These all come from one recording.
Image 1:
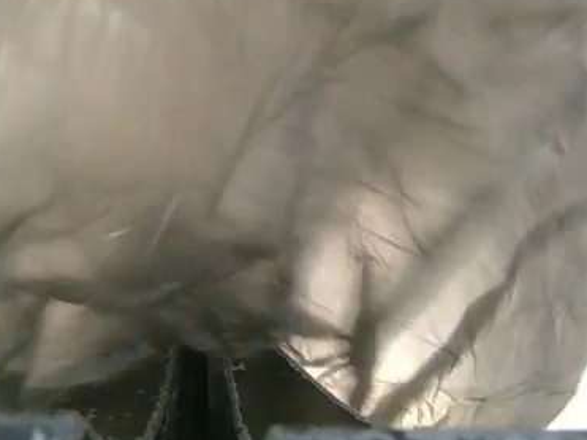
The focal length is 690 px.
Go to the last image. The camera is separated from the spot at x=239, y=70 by 19.1 centimeters.
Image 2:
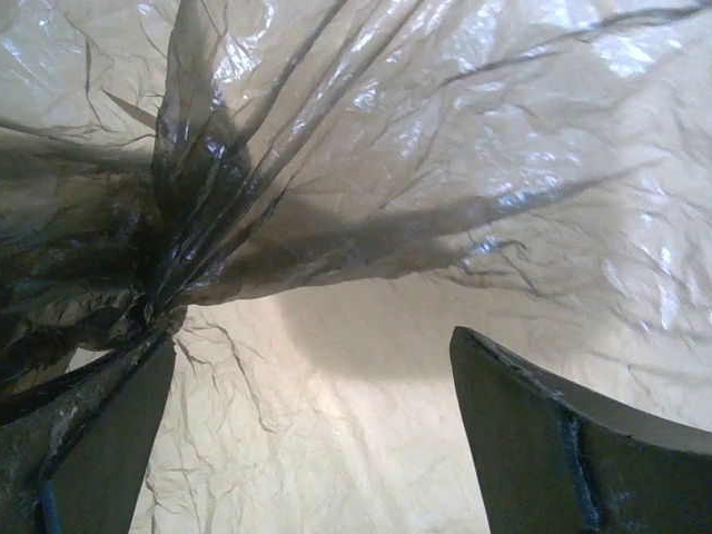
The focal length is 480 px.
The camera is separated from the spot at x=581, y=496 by 7.8 centimeters.
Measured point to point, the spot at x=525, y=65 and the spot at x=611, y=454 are 17.0 centimeters apart.
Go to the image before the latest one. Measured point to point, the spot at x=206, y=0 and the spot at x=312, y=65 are 3.6 centimeters apart.
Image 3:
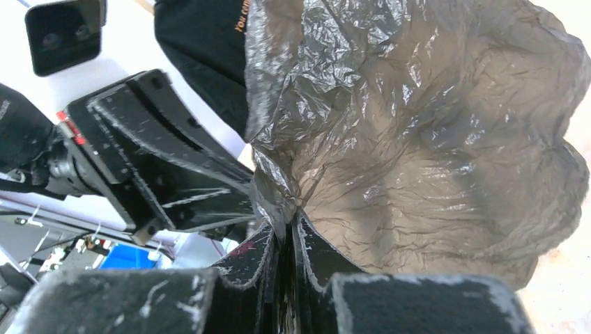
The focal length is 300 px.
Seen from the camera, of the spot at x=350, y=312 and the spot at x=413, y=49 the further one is the spot at x=413, y=49.
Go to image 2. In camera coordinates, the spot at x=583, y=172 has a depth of 20.8 centimeters.
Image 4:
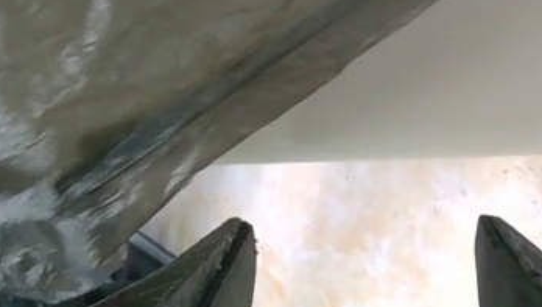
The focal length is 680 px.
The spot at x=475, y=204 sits 33.9 centimeters from the camera.
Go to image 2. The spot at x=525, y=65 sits 19.9 centimeters from the camera.
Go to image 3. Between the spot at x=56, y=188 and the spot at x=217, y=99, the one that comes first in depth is the spot at x=56, y=188.
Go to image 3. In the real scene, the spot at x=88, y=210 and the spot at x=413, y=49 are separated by 86.7 centimeters, point to point.
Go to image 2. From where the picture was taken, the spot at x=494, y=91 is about 20.0 centimeters away.
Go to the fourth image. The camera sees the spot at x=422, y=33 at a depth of 15.0 centimeters.
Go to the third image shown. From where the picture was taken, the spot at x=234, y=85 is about 51.5 centimeters away.
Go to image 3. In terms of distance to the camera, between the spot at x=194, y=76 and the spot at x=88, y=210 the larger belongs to the spot at x=88, y=210.
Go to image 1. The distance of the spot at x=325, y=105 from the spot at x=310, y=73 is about 1.0 centimeters.
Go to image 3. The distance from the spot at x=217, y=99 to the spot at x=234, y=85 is 3.9 centimeters.
